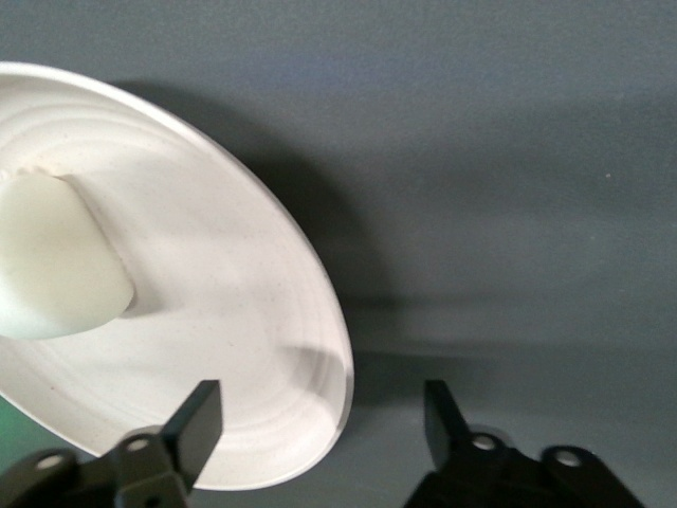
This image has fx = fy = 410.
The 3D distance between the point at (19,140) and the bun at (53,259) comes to 48 mm.
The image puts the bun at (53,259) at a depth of 147 mm.
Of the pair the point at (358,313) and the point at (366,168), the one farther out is the point at (358,313).
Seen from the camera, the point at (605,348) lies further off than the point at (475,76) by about 34 mm.
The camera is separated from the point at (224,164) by 117 mm.
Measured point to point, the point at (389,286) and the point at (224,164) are 74 mm apart.
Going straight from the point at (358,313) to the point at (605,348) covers 92 mm.
